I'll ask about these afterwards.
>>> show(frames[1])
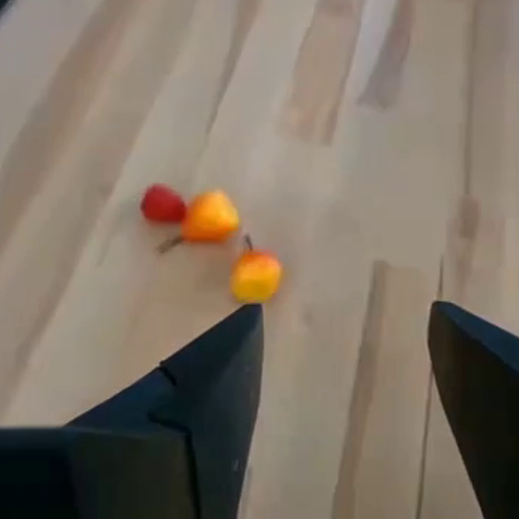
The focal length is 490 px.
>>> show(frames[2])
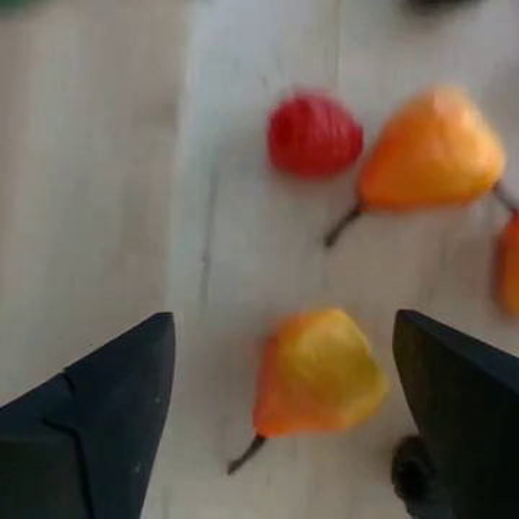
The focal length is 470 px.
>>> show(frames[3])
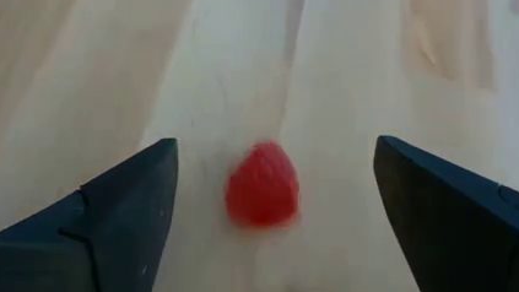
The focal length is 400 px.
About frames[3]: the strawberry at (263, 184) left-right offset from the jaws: 0.006 meters left
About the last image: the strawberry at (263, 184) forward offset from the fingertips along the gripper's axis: 0.011 meters
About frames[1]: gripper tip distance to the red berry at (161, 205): 0.220 meters
